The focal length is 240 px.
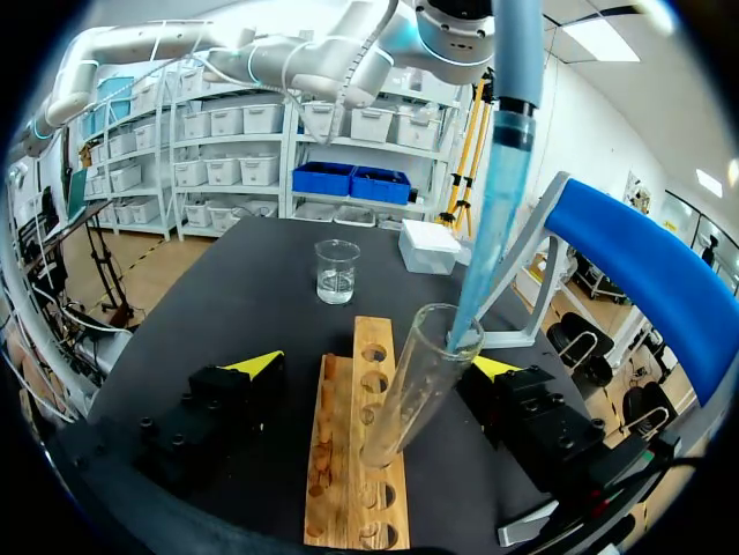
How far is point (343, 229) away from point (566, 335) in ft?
3.518

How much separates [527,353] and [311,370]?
13.11 inches

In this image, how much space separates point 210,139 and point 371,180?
53.27 inches

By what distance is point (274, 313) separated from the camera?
1.088 feet

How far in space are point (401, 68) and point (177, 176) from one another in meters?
2.013

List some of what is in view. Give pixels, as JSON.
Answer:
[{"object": "clear test tube", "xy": [410, 383]}]

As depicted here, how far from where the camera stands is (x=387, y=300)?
0.405 metres

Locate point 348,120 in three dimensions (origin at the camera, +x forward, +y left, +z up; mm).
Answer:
(1463, 184, 1039)

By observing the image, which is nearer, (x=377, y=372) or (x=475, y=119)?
(x=377, y=372)

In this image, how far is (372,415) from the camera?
6.08 inches

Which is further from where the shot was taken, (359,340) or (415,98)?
(415,98)

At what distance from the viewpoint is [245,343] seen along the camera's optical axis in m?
0.275

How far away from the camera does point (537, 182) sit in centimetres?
215.8

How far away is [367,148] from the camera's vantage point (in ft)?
6.574

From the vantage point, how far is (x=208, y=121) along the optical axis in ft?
4.519

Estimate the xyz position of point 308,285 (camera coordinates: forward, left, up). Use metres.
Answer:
(0.405, 0.112, -0.025)

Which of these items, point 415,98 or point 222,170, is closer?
point 415,98

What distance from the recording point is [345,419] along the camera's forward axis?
0.194 m
